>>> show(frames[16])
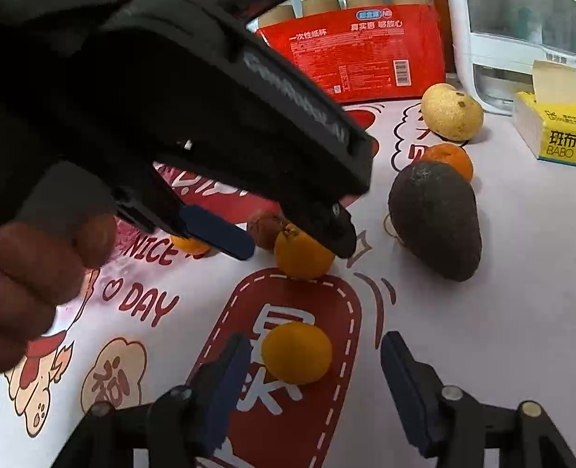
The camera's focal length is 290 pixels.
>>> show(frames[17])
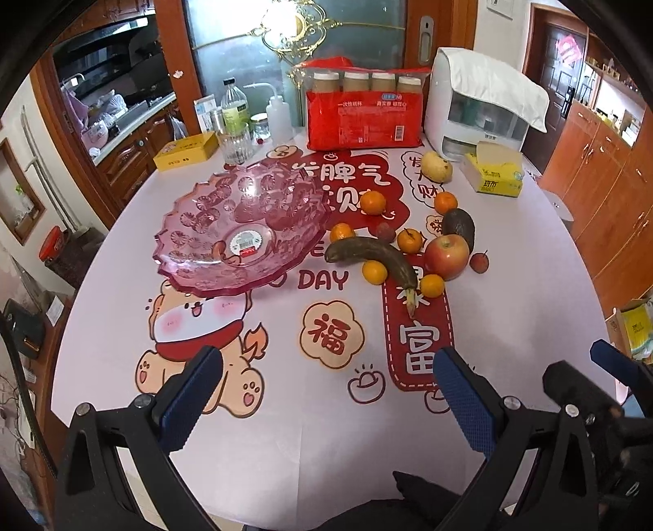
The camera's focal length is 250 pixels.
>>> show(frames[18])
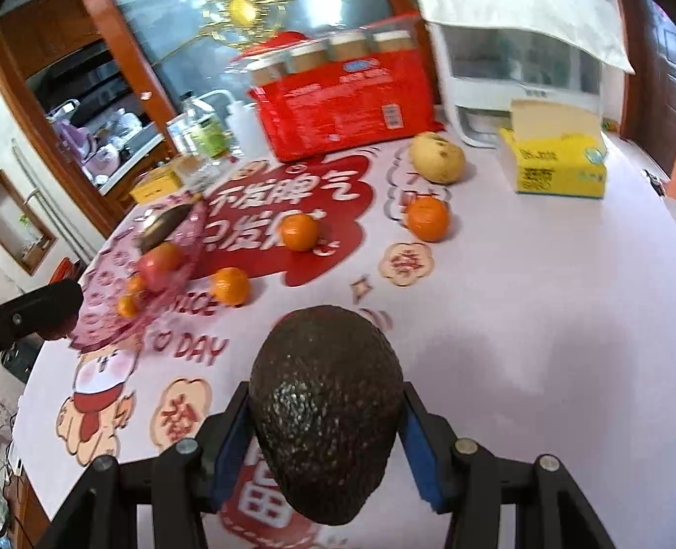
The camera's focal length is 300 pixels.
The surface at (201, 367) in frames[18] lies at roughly 0.267 metres from the camera.
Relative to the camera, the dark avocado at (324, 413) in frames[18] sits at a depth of 0.078 metres.
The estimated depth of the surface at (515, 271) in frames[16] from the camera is 0.140 metres.
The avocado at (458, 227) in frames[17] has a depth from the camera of 0.348 metres.
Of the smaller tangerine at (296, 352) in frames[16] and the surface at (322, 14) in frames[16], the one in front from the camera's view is the smaller tangerine at (296, 352) in frames[16].
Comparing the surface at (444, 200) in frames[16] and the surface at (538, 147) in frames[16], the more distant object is the surface at (538, 147) in frames[16].
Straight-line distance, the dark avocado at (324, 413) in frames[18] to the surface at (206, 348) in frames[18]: 0.244 metres.
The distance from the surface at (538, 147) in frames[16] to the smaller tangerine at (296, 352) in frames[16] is 0.300 metres.
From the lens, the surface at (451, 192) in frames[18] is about 0.339 metres away.
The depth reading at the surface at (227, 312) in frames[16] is 0.188 metres.
